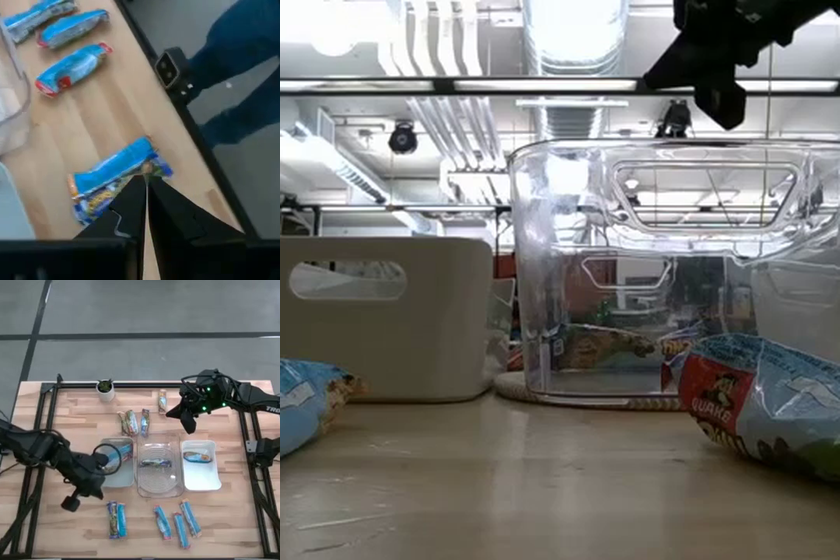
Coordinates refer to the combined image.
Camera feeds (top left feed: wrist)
Could you estimate how far the blue bar at column 113, row 168 is from the camera? Tell me briefly.
The depth is 31.9 cm.
Taking pixel column 225, row 194 as the reference, how far behind it is pixel column 270, row 191 in depth? Tell me briefly.
Close to 99.5 cm.
How much farther from the camera is pixel column 65, row 129 than pixel column 156, row 199? Tell me briefly.
Looks like 25.4 cm.
Measure the straight-line distance from pixel column 146, row 249 to the blue bar at column 113, row 168. Tell me briefly.
About 11.1 cm apart.
In this picture, how far from the camera is pixel column 146, row 249? Tell me briefly.
It's 31.8 cm away.
For this image, is pixel column 202, row 34 less than 400 cm away from the camera?
yes
Work out how far pixel column 59, row 202 is from the camera's viewpoint. Tell me briefly.
Looks like 30.6 cm.
Please determine how far apart pixel column 65, row 129 and pixel column 59, row 202 are. Tell me briefly.
About 9.8 cm apart.
